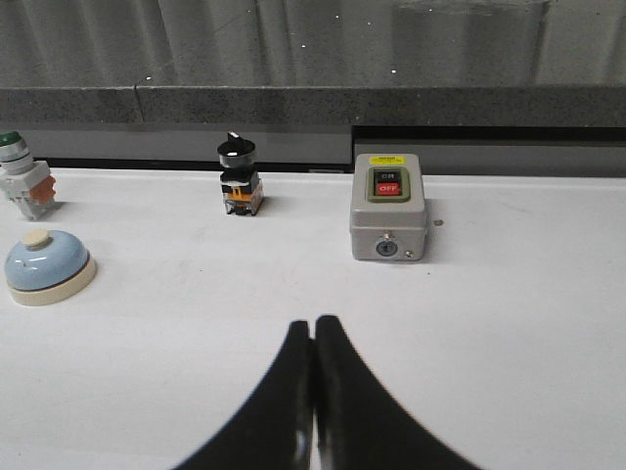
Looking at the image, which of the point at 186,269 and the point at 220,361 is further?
the point at 186,269

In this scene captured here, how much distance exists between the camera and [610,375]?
0.947 feet

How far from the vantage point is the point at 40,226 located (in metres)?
0.466

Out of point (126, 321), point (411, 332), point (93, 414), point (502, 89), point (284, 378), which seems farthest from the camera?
point (502, 89)

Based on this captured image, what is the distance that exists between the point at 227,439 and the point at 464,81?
45.0 cm

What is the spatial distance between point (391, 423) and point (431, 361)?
9.86 inches

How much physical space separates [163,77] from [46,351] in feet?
1.010

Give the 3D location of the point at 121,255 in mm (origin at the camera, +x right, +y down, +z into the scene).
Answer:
(-163, 27, 421)

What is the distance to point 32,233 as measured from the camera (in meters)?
0.378

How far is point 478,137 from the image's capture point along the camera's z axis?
1.617 feet

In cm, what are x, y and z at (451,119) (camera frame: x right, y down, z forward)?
(13.5, -9.9, 46.0)

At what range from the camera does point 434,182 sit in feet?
1.614

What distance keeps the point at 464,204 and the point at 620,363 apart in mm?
196

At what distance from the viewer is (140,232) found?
1.472 ft

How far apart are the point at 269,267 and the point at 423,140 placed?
0.221 metres

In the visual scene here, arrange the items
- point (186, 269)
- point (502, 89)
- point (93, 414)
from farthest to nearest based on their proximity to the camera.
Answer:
point (502, 89) > point (186, 269) > point (93, 414)

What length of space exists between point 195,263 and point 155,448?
165 millimetres

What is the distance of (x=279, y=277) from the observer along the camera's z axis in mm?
382

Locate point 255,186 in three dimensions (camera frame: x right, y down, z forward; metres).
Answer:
(-0.051, -0.035, 0.454)

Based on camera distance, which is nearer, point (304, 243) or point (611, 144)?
point (304, 243)

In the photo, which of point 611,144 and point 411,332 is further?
point 611,144

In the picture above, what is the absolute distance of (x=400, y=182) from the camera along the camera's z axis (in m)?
0.392

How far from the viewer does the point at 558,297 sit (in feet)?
1.134
